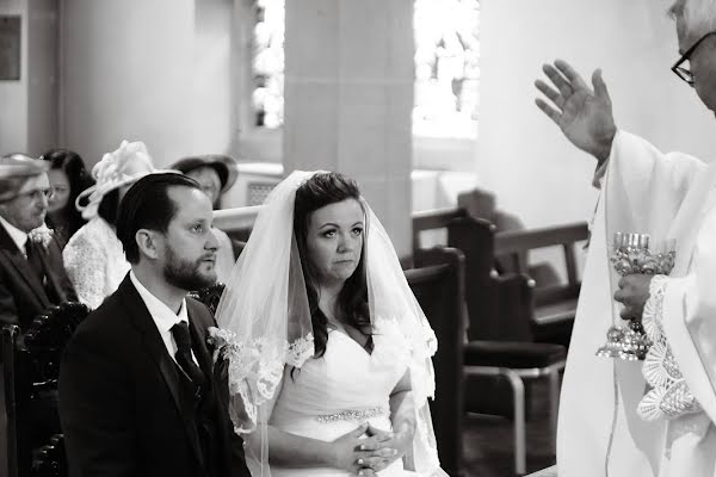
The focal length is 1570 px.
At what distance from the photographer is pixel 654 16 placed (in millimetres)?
10283

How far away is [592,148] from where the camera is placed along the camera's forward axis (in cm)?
318

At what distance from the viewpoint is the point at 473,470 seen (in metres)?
7.25

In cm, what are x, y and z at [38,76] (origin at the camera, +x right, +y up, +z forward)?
(-262, 133, 1305)

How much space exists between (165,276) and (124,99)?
9.81 meters

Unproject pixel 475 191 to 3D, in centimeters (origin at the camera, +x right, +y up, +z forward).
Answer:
(84, 34, 1122)

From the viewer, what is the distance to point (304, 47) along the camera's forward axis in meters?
8.54

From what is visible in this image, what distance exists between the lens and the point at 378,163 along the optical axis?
8502 millimetres

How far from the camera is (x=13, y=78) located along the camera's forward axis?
12.9m

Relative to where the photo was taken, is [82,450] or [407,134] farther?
[407,134]

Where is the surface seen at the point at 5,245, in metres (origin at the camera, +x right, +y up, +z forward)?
(-1.22, -0.02, 5.47)

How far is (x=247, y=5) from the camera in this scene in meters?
13.0

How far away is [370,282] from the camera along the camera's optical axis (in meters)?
4.12

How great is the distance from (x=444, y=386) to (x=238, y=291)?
236 centimetres

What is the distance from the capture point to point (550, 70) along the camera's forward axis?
3.14 m

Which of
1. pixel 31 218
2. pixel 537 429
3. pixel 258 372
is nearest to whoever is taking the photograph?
pixel 258 372

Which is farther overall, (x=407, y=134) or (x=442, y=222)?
(x=442, y=222)

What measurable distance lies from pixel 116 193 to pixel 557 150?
19.2 feet

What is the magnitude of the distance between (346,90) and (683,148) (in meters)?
2.78

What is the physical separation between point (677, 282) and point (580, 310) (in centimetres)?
27

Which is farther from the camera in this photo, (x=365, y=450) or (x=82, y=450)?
(x=365, y=450)

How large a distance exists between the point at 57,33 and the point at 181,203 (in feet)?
32.8

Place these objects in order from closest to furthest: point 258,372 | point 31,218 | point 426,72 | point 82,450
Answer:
point 82,450 → point 258,372 → point 31,218 → point 426,72
